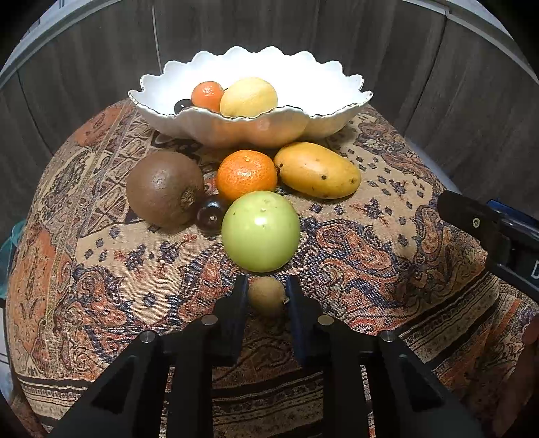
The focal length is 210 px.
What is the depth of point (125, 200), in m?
0.15
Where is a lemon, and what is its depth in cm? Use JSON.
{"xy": [248, 97], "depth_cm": 16.8}
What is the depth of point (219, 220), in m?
0.14
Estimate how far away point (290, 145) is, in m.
0.16
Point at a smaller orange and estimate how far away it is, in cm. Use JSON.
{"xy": [207, 95], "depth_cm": 18.4}
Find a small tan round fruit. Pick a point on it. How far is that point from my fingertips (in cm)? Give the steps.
Where the fingertips would meet: pixel (266, 283), depth ~ 13.1 cm
Small tan round fruit: pixel (265, 295), depth ~ 10.5 cm
Forward = object depth - fingertip depth = 10.5 - 13.1 = -2.6 cm
Right of the fingertips ~ 0.0 cm
Down from the fingertips ~ 0.0 cm
Straight-line distance = sqrt(forward**2 + right**2 + down**2) = sqrt((-2.6)**2 + 0.0**2 + 0.0**2) = 2.6 cm
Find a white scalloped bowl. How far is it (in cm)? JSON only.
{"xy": [303, 80], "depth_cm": 26.0}
